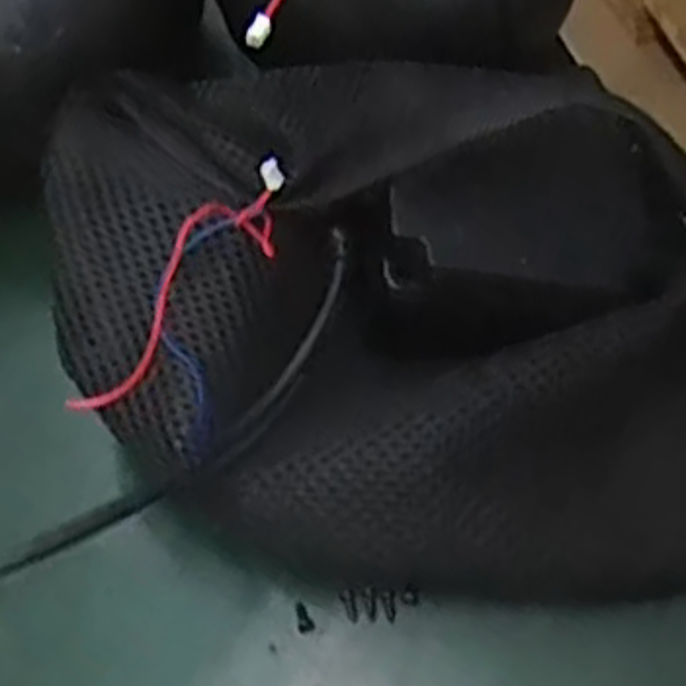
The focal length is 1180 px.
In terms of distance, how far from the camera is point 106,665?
1.116 feet

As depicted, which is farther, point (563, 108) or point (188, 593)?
point (188, 593)

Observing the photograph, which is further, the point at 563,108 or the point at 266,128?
the point at 266,128

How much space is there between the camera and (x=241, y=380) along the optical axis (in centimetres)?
33.1

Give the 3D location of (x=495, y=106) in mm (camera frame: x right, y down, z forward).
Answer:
(43, -67, 333)

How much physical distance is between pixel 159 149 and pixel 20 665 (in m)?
0.153

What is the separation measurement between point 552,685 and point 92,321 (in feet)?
0.541

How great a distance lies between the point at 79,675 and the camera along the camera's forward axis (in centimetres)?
34.0

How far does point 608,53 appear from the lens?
4.337 feet

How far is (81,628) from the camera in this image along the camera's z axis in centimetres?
34.6

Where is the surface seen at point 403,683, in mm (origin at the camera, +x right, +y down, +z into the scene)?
(17, 94, 331)

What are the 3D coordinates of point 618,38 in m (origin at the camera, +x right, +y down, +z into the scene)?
(0.307, -0.341, 1.292)

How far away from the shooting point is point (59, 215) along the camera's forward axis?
0.357 m

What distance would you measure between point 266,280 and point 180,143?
50 millimetres

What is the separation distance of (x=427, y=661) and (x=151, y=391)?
107 mm

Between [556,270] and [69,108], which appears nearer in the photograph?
[556,270]

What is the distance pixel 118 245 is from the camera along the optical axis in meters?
0.350

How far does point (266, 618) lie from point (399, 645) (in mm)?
39

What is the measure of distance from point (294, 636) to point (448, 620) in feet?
0.144

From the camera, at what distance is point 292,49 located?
0.375m

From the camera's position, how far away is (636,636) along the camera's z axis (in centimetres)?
33.1
